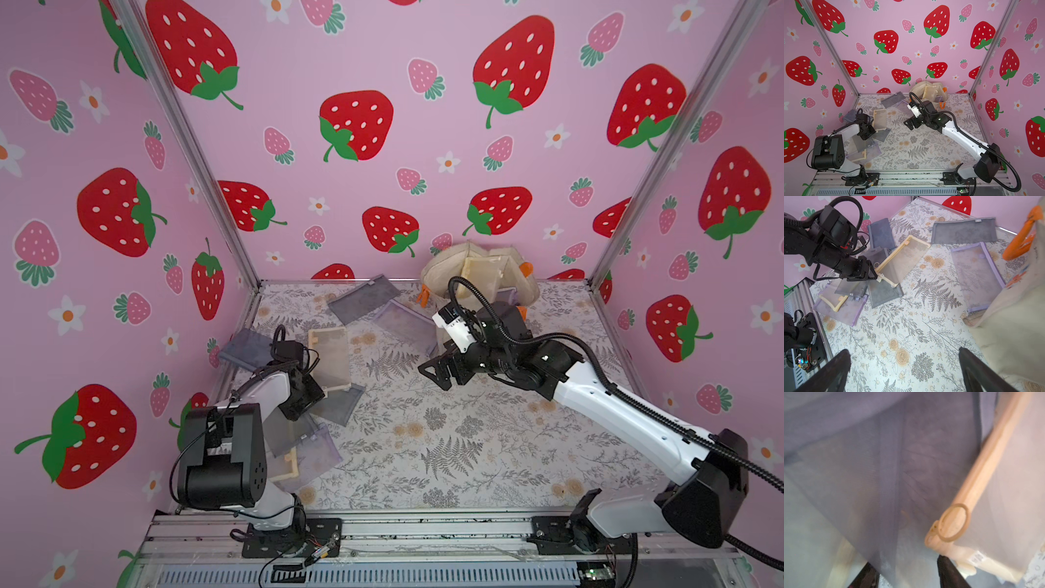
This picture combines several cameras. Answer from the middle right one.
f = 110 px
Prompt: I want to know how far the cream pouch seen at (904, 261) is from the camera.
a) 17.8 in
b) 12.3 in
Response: a) 17.8 in

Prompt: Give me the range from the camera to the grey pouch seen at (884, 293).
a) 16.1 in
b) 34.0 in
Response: a) 16.1 in

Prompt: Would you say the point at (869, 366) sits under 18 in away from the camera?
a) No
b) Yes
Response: b) Yes

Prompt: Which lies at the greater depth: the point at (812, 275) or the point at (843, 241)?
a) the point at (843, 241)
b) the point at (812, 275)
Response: b) the point at (812, 275)

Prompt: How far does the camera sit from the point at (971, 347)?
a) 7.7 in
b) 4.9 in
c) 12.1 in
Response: c) 12.1 in

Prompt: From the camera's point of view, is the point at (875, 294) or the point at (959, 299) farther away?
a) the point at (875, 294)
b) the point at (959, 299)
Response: a) the point at (875, 294)

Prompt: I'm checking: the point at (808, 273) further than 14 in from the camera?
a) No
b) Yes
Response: b) Yes

